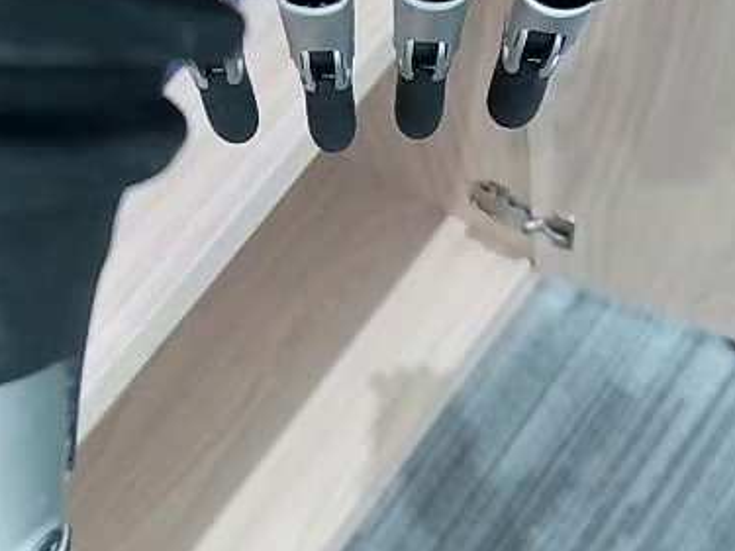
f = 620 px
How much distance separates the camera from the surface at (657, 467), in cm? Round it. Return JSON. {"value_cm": 61}
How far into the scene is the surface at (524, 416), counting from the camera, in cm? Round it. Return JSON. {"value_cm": 65}
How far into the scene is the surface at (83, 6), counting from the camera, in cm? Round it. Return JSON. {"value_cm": 5}
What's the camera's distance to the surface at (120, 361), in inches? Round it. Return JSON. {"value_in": 10}
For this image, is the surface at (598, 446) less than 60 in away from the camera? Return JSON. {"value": true}
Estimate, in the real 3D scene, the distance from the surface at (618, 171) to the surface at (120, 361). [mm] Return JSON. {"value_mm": 347}
